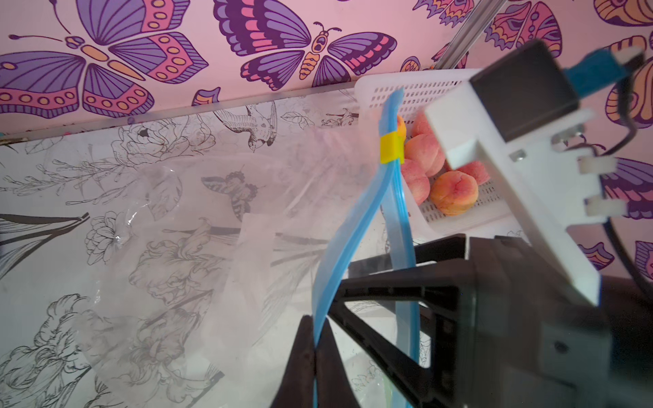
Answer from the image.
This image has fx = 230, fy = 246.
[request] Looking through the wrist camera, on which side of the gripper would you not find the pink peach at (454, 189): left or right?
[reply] left
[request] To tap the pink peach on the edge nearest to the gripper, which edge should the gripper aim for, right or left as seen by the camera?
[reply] left
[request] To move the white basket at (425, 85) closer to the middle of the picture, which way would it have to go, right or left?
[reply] left
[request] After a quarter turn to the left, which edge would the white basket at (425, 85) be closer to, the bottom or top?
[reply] top
